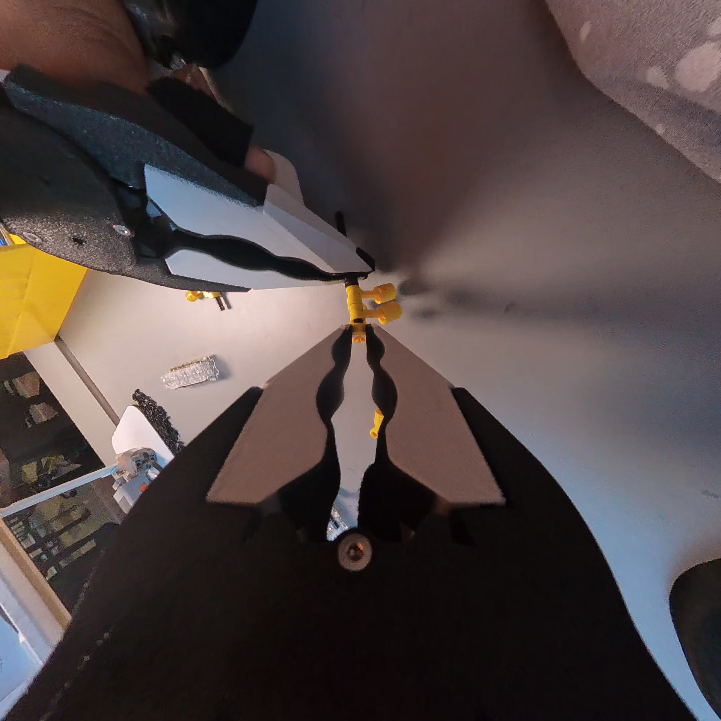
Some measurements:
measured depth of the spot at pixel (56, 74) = 10.3 cm
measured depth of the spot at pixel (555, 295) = 14.1 cm
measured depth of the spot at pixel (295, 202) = 13.2 cm
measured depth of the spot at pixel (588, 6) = 9.4 cm
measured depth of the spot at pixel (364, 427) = 22.3 cm
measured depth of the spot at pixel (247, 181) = 11.7 cm
